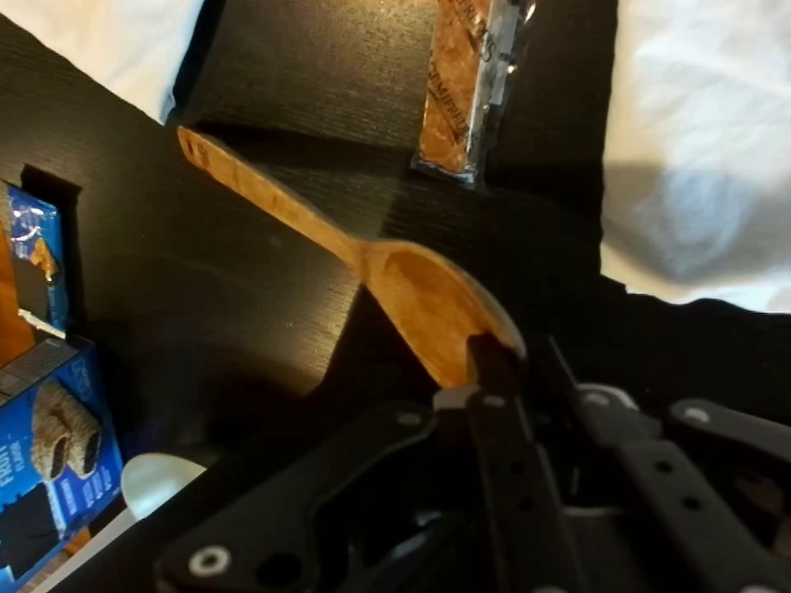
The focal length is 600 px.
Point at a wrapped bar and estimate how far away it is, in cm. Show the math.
Position in the image: (455, 91)
Opposite edges: (428, 71), (507, 94)
Span in the image = √((507 - 428)² + (94 - 71)²) = 82 px
Actual span ≈ 4.0 cm
Depth = focal length × actual span / span in the image = 600 × 4.0 / 82 = 29.3 cm
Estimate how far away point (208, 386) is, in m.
0.508
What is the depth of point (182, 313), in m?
0.474
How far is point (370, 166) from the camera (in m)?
0.344
